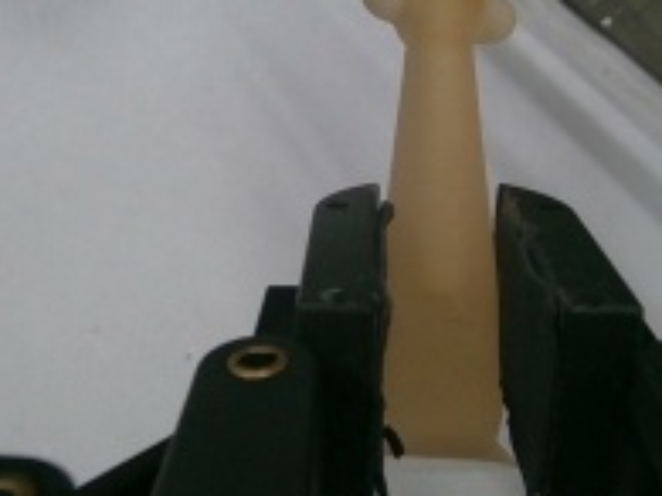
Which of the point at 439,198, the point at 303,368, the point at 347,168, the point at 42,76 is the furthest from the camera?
the point at 42,76

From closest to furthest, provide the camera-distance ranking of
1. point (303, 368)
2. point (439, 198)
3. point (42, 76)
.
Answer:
point (303, 368)
point (439, 198)
point (42, 76)

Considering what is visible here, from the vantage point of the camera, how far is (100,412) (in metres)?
0.158

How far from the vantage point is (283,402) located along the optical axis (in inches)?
2.51

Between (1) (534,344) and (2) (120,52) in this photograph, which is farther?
(2) (120,52)

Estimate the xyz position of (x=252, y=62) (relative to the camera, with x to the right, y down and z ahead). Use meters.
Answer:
(-0.021, -0.050, 0.197)

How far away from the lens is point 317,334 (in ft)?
0.236

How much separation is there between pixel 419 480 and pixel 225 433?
0.095 m

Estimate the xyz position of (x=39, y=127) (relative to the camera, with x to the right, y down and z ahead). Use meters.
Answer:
(-0.076, -0.032, 0.193)

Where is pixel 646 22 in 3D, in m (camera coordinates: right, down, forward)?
(0.077, -0.055, 0.172)

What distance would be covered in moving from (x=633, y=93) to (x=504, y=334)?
0.124 metres

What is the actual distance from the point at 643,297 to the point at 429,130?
0.088 m

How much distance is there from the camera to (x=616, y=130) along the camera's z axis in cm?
17.8

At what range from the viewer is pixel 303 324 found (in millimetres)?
72

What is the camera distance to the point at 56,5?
21.3 cm

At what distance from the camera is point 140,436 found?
0.507 feet

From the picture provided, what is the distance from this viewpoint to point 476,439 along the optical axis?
0.272 ft

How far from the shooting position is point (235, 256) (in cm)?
17.1

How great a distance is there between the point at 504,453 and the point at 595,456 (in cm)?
1.3

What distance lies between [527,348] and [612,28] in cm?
13.7

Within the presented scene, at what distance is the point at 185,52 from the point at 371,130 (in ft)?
0.191

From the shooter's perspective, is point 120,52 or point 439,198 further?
point 120,52

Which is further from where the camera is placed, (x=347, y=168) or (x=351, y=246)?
(x=347, y=168)
